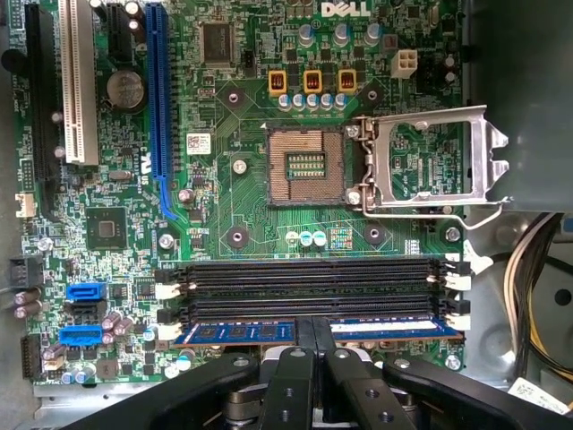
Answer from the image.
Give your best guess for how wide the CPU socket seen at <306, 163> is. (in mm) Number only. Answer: 40
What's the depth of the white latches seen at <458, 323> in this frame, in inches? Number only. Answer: 7.1
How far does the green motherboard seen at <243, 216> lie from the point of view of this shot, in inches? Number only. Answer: 7.6
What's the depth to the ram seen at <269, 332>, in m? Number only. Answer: 0.177
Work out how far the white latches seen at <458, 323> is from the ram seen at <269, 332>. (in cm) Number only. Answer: 9.6
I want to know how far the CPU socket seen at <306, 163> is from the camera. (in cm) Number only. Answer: 19.2
